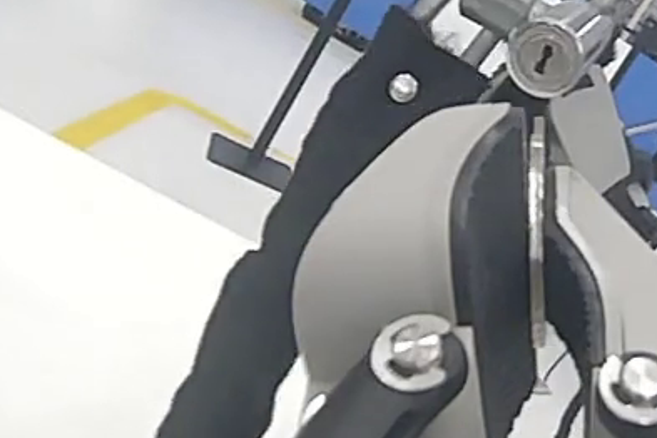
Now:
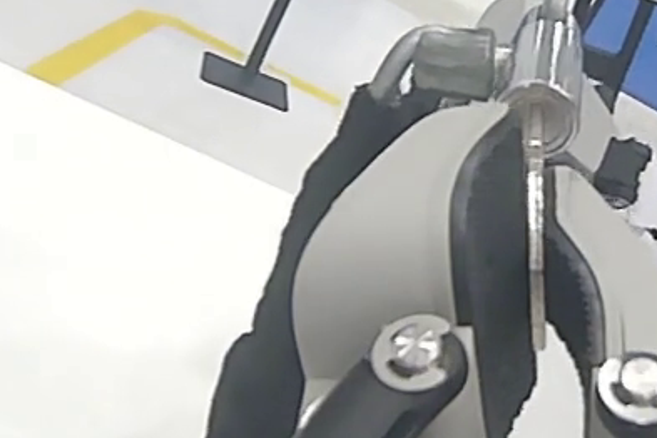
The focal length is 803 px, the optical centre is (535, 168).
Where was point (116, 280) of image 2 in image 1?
[135, 353]
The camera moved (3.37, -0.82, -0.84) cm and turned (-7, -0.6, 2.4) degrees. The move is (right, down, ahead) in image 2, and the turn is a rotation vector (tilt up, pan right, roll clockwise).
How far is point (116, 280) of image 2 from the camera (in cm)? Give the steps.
Match in image 1: (135, 353)
Lens distortion: too large to triangulate
Depth ≈ 53.1 cm
